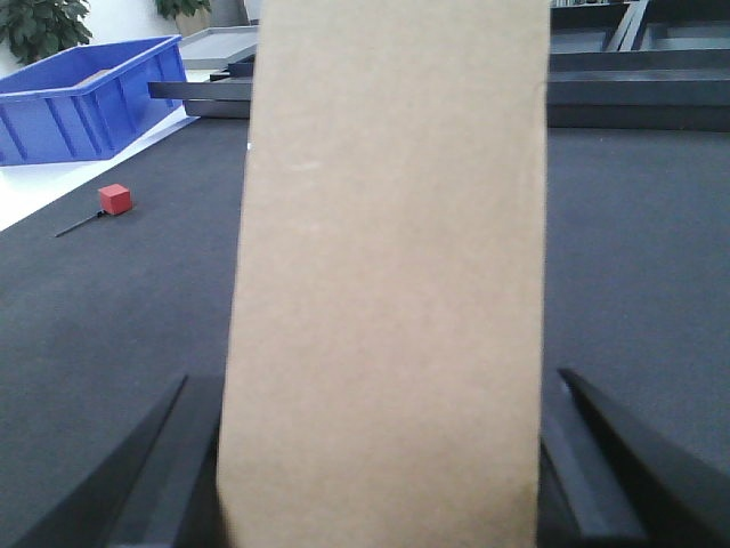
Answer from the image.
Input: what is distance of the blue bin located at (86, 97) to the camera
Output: 117.9cm or so.
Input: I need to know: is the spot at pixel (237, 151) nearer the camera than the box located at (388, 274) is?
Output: no
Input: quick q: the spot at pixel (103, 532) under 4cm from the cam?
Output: no
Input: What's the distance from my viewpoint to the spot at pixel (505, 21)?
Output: Roughly 8.9cm from the viewpoint.
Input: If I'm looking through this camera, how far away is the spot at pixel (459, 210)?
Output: It's 8.6cm away.
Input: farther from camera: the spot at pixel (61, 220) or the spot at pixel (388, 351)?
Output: The spot at pixel (61, 220), I'd say.
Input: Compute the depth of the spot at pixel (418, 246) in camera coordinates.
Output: The spot at pixel (418, 246) sits about 8.6cm away.
